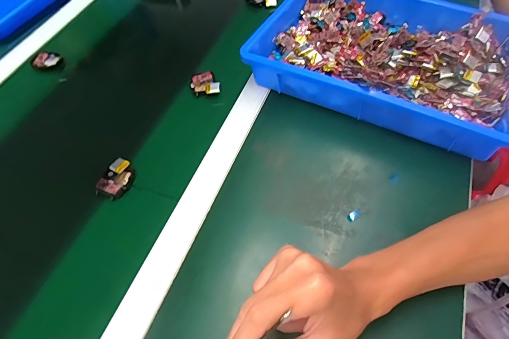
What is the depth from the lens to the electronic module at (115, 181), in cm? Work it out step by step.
Opposite edges: (129, 160), (105, 196)
Physical span across the line of sight ≈ 5.6 cm
Span in pixels = sqrt((129 - 105)^2 + (196 - 160)^2) = 43 px
Focal length ≈ 330 px
Depth = focal length * physical span / span in pixels = 330 * 5.6 / 43 = 43.0 cm
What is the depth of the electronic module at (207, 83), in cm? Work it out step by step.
Opposite edges: (189, 84), (220, 84)
Physical span across the line of sight ≈ 4.8 cm
Span in pixels = 220 - 189 = 31 px
Depth = focal length * physical span / span in pixels = 330 * 4.8 / 31 = 51.1 cm
